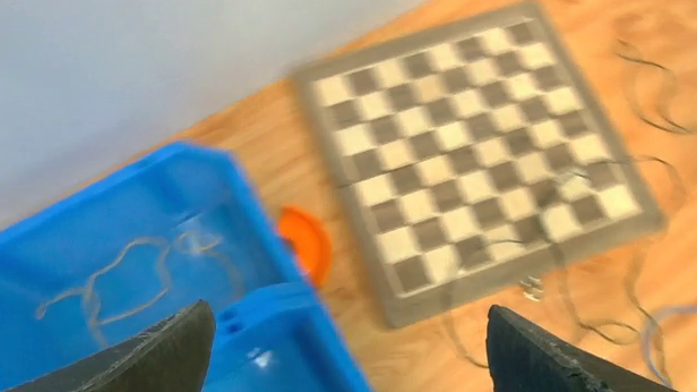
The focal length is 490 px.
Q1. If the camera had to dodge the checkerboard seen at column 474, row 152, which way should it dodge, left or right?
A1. left

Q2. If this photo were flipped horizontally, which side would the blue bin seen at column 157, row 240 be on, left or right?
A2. right

